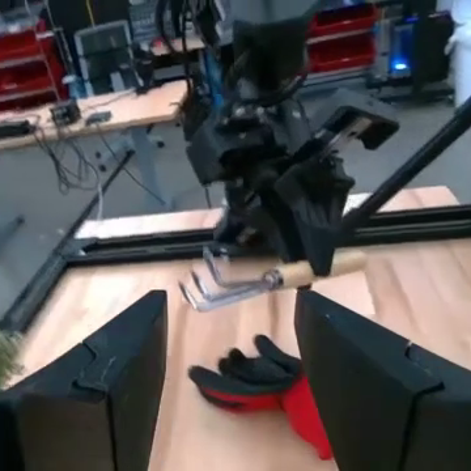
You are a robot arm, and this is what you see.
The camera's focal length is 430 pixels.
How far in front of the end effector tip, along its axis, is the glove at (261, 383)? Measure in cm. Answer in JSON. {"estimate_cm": 27.7}
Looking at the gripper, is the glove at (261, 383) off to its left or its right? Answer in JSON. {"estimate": "right"}
